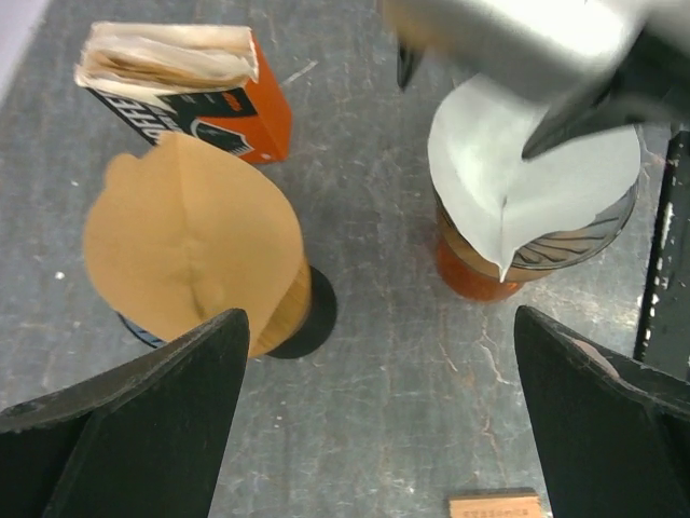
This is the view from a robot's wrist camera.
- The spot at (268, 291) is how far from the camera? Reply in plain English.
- Its depth is about 234 millimetres.
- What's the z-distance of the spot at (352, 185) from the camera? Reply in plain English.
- I'd estimate 467 millimetres.
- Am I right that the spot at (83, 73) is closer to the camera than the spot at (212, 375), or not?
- No
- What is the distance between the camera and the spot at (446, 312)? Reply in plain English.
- Its depth is about 425 millimetres.
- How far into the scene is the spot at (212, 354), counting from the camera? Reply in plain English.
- It's roughly 121 millimetres from the lens.
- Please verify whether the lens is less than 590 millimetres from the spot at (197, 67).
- Yes
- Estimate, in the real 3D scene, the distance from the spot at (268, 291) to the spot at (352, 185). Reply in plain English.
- They're about 254 millimetres apart.
